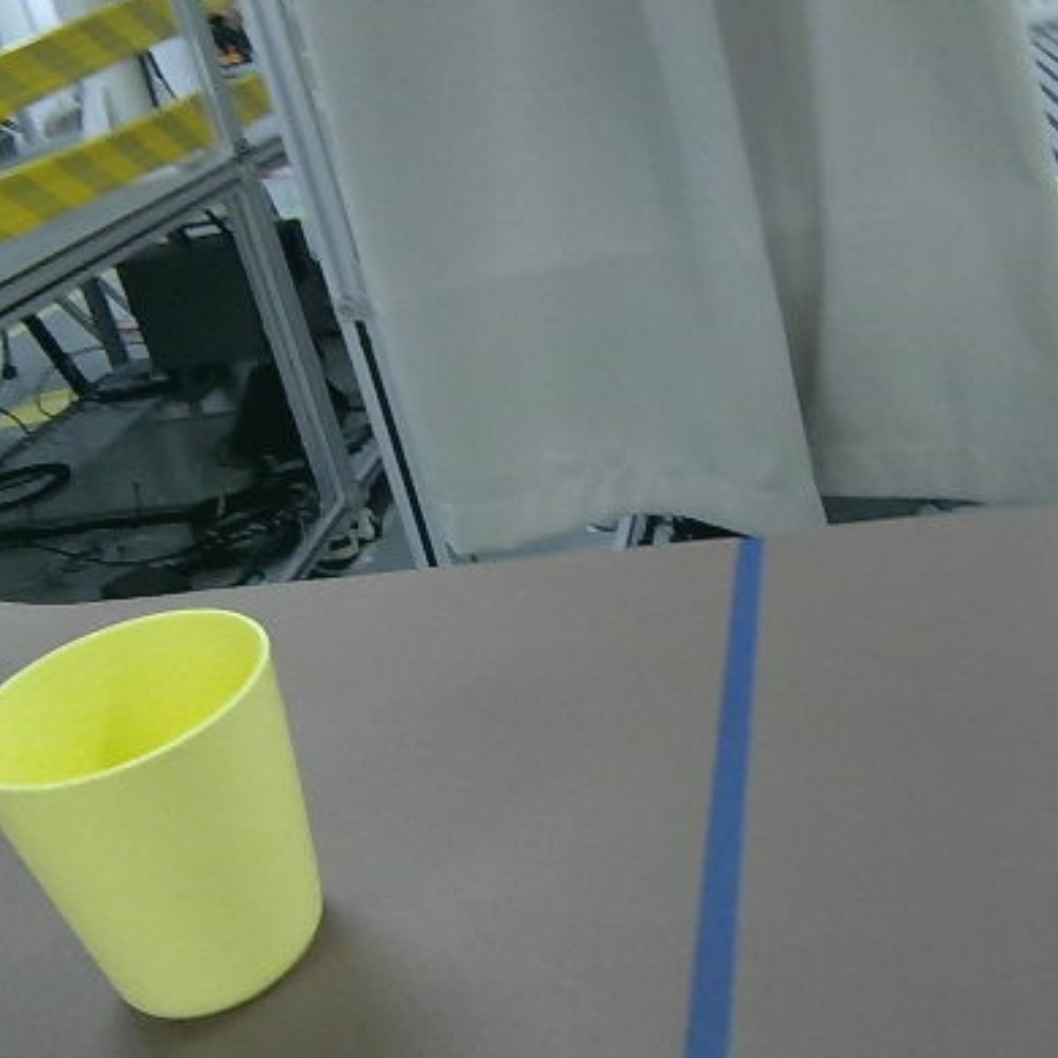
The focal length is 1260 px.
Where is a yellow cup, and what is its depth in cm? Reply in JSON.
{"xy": [123, 785], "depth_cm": 30.4}
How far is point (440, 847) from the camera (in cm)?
39.6
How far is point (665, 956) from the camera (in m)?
0.332
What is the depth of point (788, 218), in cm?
62.4
